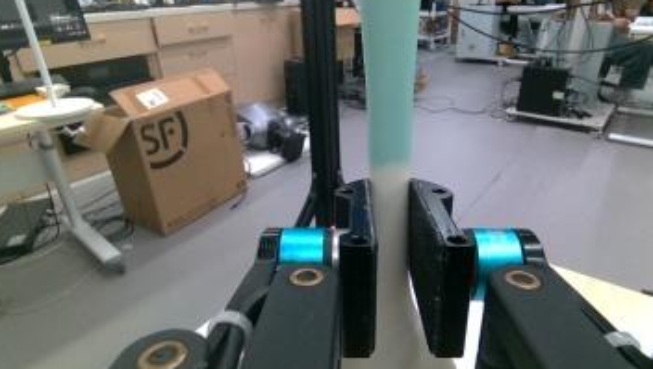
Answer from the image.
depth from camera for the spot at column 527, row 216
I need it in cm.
About 179.0 centimeters from the camera.
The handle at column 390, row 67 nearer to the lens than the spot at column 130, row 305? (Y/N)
Y.
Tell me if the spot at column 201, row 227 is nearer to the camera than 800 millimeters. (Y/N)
N.
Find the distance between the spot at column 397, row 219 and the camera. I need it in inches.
It's 4.0 inches away.
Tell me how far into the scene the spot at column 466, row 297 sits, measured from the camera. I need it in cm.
The spot at column 466, row 297 sits about 7.6 centimeters away.
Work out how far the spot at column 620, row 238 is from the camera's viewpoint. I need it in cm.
The spot at column 620, row 238 sits about 159.6 centimeters away.
